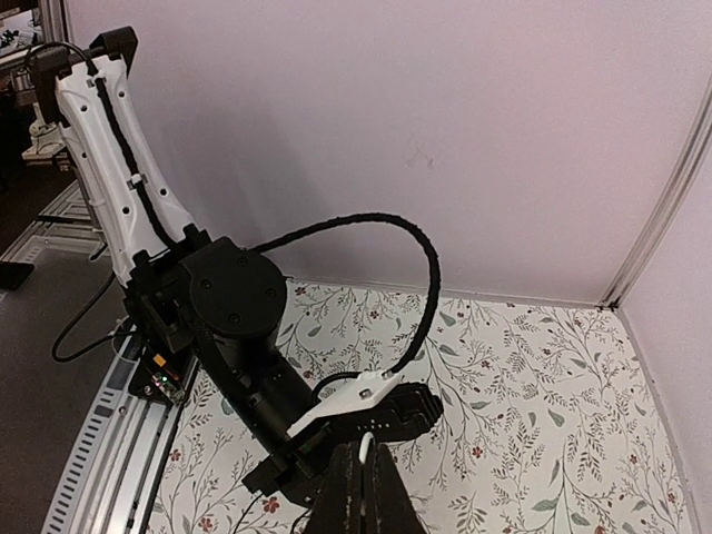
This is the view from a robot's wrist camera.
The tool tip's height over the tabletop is 13.1 inches.
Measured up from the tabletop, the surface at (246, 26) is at 14.9 inches.
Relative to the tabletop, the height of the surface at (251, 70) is 12.4 inches.
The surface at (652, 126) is 13.3 inches above the tabletop.
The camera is 17.0 inches above the tabletop.
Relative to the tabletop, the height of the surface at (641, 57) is 17.1 inches.
